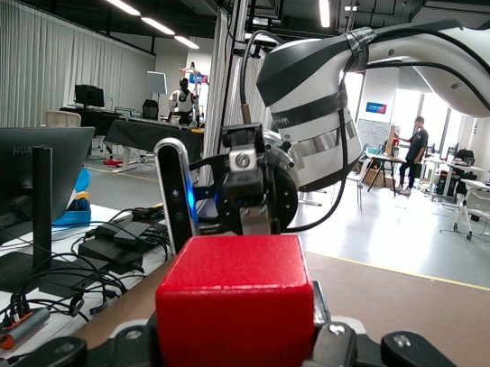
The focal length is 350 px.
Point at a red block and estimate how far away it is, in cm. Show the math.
Location: (234, 297)
Edge pixels: (156, 307), (312, 307)
Size in pixels = 312 - 156 = 156 px
Physical size ≈ 4.9 cm
Distance = focal length · physical size / size in pixels = 350 · 4.9 / 156 = 11.0 cm
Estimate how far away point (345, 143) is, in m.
0.443
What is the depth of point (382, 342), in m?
0.112
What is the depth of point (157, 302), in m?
0.109
